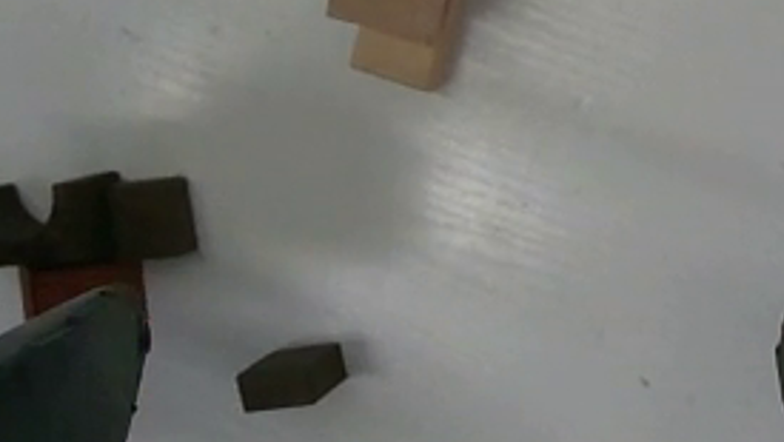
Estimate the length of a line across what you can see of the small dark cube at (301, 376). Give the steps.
Physical span ≈ 3.7 cm
Edge pixels: (241, 388), (342, 368)
Span in pixels = √((342 − 241)² + (388 − 368)²) = 103 px
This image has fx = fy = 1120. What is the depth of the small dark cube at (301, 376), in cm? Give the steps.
Depth = focal length × physical span ÷ span in pixels = 1120 × 3.7 ÷ 103 = 40.2 cm
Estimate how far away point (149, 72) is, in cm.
42.8
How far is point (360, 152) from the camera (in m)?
0.41
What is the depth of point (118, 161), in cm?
43.9
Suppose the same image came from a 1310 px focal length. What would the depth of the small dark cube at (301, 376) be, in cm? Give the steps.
Depth = focal length × physical span ÷ span in pixels = 1310 × 3.7 ÷ 103 = 47.1 cm
